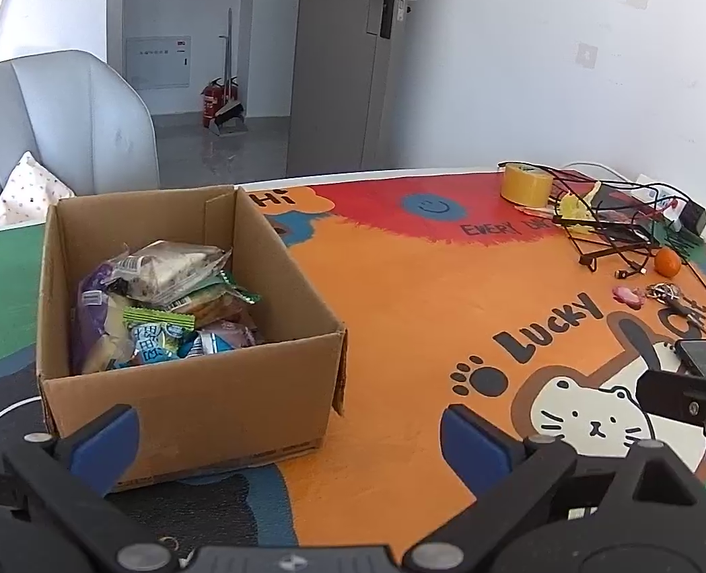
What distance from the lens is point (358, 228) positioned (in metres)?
0.591

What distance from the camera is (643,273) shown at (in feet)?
2.006

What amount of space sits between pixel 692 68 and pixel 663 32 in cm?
9.9

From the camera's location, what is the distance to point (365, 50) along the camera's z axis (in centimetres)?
151.1

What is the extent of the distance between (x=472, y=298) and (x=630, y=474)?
42.0 centimetres

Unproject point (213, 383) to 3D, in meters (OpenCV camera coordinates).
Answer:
(-0.065, 0.046, 0.226)

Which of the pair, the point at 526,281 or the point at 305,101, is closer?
the point at 526,281

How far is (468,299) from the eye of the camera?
1.606 ft

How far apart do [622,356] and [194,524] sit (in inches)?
16.13

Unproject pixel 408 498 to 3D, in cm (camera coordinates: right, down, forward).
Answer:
(3.7, 12.9, 28.6)

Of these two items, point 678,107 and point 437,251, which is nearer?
point 437,251

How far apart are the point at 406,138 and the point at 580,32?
29.80 inches

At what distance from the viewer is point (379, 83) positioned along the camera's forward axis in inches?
58.97

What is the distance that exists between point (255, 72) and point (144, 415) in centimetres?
351.7

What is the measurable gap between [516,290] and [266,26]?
3.279m

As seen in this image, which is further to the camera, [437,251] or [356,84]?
[356,84]

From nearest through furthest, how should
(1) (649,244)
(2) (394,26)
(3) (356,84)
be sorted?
(1) (649,244), (2) (394,26), (3) (356,84)

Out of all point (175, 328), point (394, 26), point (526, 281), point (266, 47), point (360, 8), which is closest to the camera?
point (175, 328)

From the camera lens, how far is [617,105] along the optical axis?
0.942m

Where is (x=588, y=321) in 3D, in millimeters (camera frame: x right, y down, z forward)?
(250, 35, 488)

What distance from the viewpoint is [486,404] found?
36.6 cm

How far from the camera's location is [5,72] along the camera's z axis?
2.393 ft

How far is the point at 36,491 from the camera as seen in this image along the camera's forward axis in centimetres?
6.6
